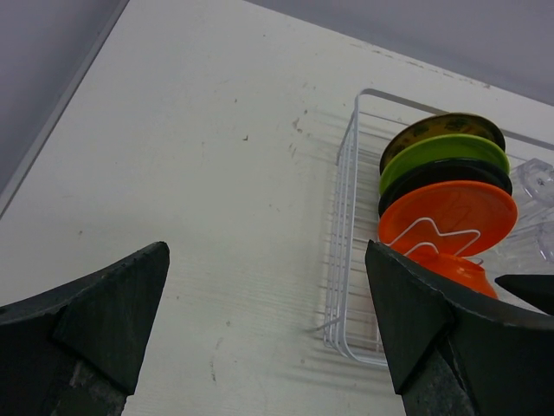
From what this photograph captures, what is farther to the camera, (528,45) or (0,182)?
(528,45)

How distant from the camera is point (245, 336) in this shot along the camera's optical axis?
0.373m

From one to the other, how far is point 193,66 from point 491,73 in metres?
0.567

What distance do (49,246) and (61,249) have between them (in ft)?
0.042

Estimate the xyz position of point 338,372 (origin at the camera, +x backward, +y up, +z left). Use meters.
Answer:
(-0.380, -0.182, -0.064)

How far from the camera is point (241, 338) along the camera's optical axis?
371mm

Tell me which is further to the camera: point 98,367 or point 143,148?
point 143,148

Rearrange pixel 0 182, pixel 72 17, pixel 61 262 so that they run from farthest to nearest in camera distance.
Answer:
pixel 72 17, pixel 0 182, pixel 61 262

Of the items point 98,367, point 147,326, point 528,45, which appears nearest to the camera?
point 98,367

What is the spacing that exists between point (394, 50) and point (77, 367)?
69.8 centimetres

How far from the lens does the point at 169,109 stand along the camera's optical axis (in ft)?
1.526

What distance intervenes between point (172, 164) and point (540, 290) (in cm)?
39.8

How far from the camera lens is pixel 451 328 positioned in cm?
8.2

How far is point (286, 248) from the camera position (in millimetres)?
424

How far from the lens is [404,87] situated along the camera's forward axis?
0.591 m

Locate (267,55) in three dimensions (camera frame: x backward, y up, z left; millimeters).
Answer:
(-547, 253, 25)

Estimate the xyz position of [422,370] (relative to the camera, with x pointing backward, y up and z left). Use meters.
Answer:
(-0.097, -0.046, -0.041)

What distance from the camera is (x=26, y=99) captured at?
416 millimetres

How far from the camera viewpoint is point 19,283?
0.344m

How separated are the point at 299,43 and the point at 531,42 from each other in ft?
1.360

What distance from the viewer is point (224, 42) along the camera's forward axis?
537 millimetres

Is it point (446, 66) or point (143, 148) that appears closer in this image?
point (143, 148)

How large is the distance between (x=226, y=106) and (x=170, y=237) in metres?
0.211
